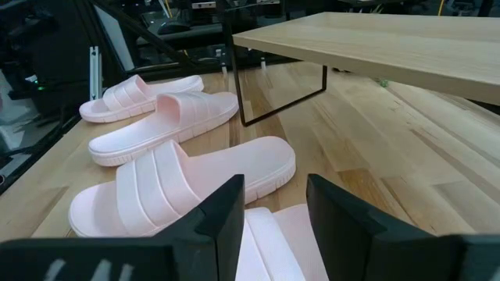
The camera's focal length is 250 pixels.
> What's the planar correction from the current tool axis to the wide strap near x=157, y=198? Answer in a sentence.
Aligning the claw with the wide strap near x=157, y=198 in the gripper's frame takes 4.1 in to the left and 3.1 in down.
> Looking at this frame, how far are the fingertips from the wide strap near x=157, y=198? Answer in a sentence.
The wide strap near x=157, y=198 lies roughly 6.7 in from the fingertips.
